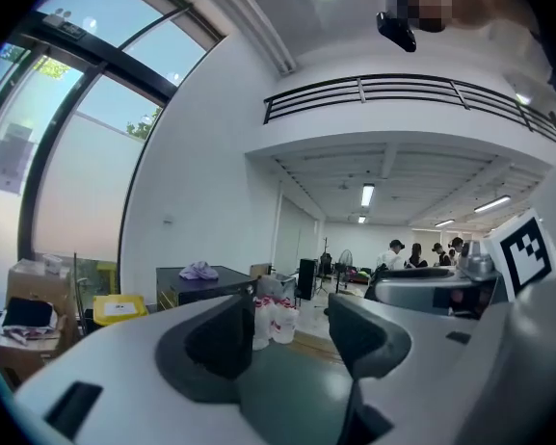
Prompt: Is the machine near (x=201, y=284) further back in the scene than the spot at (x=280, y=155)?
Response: No

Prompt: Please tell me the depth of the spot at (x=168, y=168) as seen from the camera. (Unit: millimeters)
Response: 1146 millimeters

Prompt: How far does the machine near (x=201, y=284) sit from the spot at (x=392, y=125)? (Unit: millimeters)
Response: 2128 millimeters

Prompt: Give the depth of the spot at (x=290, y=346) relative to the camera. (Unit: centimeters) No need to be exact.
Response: 133 centimeters

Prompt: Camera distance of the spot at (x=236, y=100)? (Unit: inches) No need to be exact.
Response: 68 inches

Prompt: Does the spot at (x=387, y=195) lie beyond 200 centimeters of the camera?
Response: Yes

